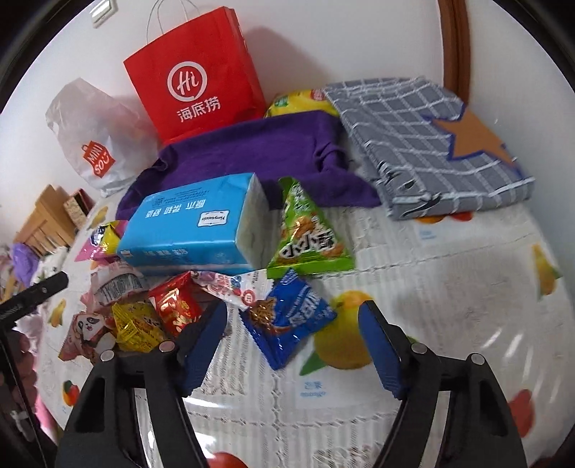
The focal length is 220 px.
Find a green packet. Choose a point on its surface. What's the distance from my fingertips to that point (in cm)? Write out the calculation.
Where the fingertips would meet: at (293, 306), depth ≈ 12.9 cm
Green packet: at (310, 247), depth ≈ 17.5 cm
Ahead = object depth - fingertip depth = 17.5 - 12.9 = 4.6 cm
Right of the fingertips ≈ 1.3 cm
Down from the fingertips ≈ -3.4 cm
Total distance = sqrt(ahead^2 + right^2 + down^2) = sqrt(4.6^2 + 1.3^2 + (-3.4)^2) = 5.9 cm
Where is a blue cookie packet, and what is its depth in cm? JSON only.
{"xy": [292, 312], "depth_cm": 15.4}
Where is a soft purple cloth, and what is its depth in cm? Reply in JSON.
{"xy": [296, 145], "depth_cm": 31.9}
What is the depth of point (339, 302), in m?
0.170
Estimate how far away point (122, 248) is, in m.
0.183
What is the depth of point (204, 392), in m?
0.137
